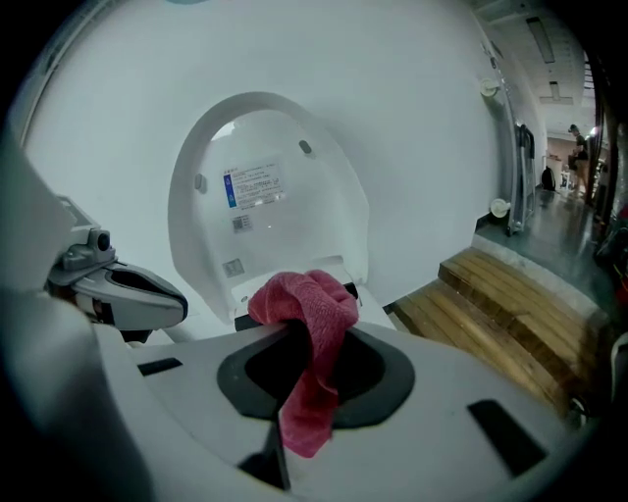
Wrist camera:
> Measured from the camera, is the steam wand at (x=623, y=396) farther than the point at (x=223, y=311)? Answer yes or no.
I'd need a view that shows the steam wand, and this one doesn't.
> Find a pink-red cloth. Give the pixel, then the depth in inches.
(x=328, y=336), 3.3 in
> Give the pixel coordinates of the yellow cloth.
I can't answer that: there isn't a yellow cloth in the photo.
